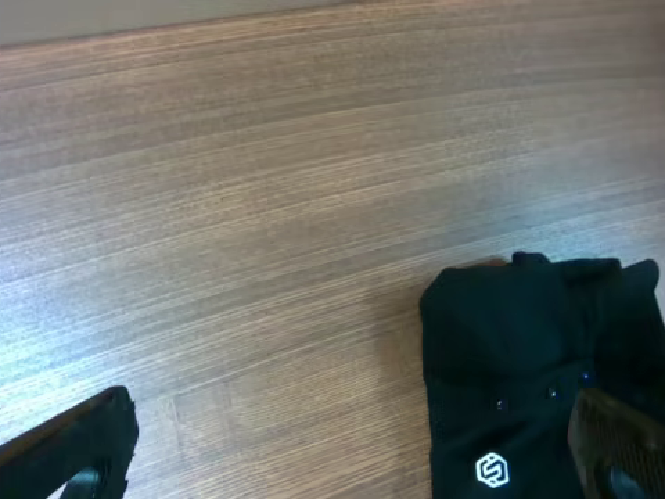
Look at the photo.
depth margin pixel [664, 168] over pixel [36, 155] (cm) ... 7.6
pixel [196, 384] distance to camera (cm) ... 32.8
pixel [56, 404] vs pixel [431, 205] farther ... pixel [431, 205]
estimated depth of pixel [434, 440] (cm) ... 32.9
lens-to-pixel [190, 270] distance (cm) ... 34.1
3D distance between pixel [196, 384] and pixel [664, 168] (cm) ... 46.4
